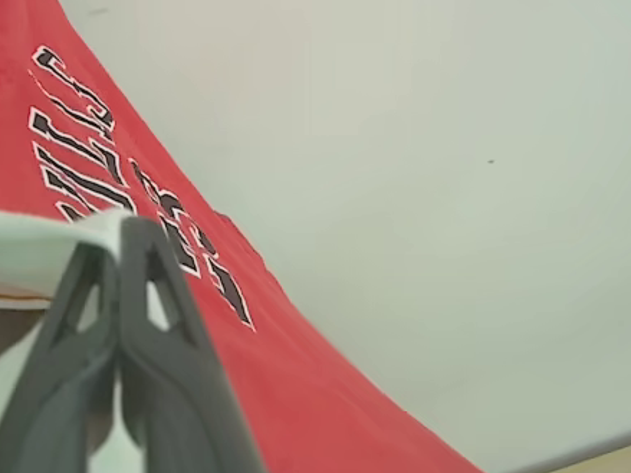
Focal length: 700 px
<question>distance camera pixel (466, 397)
A. 393 mm
B. 650 mm
C. 1076 mm
D. 237 mm</question>
<answer>C. 1076 mm</answer>
<question>What's the camera depth reading for pixel (450, 25)?
A. 1177 mm
B. 614 mm</question>
<answer>B. 614 mm</answer>
<question>Given pixel (213, 144) and pixel (321, 240), return the one closer to the camera.
A. pixel (321, 240)
B. pixel (213, 144)</question>
<answer>B. pixel (213, 144)</answer>
<question>Depth estimate for pixel (322, 282), please.
A. 1700 mm
B. 803 mm
C. 7619 mm
D. 3599 mm</question>
<answer>B. 803 mm</answer>
<question>In this picture, how far from the camera is pixel (561, 99)?
A. 123 mm
B. 220 mm
C. 712 mm
D. 396 mm</question>
<answer>C. 712 mm</answer>
<question>What's the depth of pixel (441, 164) in this frame?
A. 1578 mm
B. 1070 mm
C. 726 mm
D. 2325 mm</question>
<answer>C. 726 mm</answer>
<question>Tell me how far it is between pixel (561, 99) and pixel (441, 164).
A. 114 mm
B. 175 mm</question>
<answer>A. 114 mm</answer>
